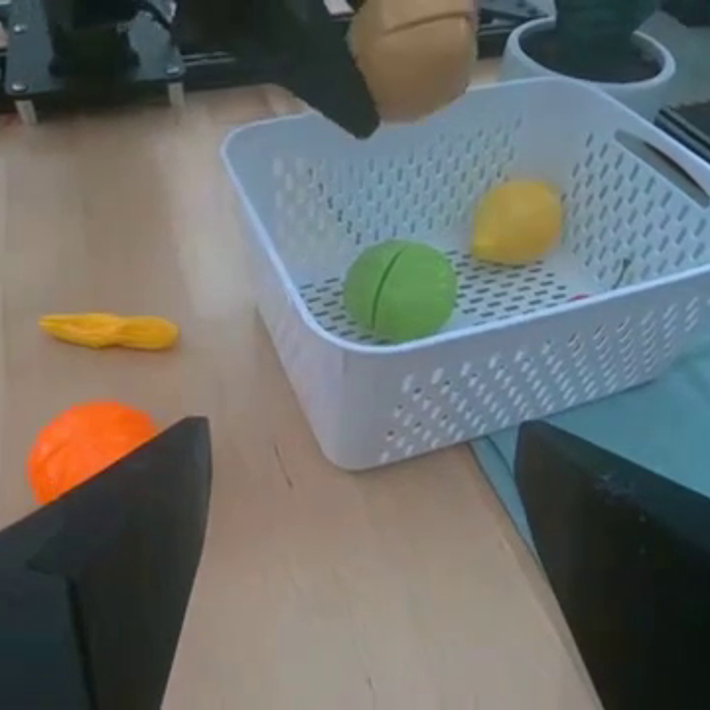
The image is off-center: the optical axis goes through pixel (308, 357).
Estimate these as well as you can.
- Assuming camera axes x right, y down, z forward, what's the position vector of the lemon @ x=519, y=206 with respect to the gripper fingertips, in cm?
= (9.9, -9.1, 22.1)
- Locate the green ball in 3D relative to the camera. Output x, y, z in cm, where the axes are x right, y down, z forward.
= (4.3, -3.2, 28.9)
